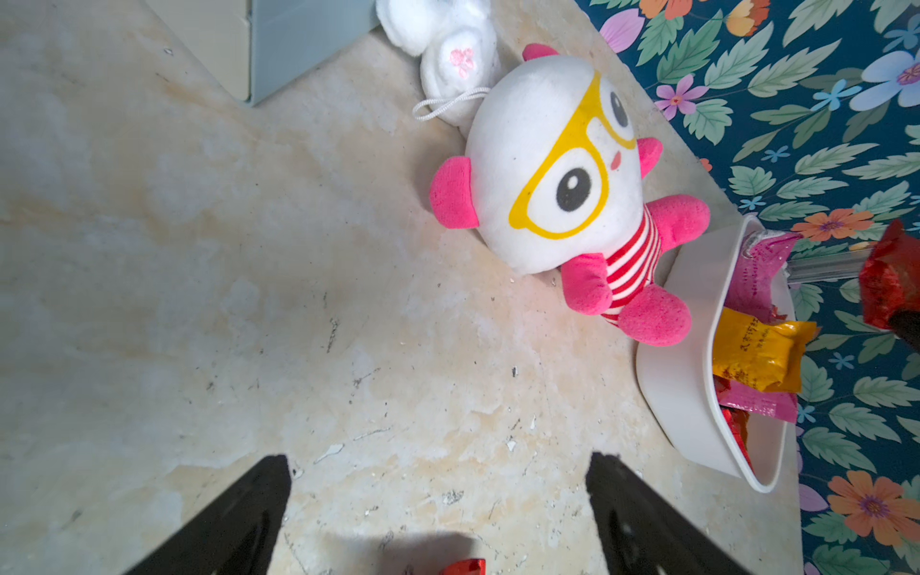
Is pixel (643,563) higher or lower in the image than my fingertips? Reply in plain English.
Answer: In the image, pixel (643,563) appears lower than the fingertips.
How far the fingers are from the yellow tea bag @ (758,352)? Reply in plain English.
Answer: The distance from the fingertips to the yellow tea bag is 28.2 cm.
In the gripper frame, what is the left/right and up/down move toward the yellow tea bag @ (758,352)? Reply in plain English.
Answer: To center the yellow tea bag @ (758,352) on the tool axis, the gripper moves 24.0 cm right and 6.3 cm down.
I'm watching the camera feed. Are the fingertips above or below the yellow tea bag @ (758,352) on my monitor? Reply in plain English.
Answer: In the picture, the fingertips are below the yellow tea bag @ (758,352).
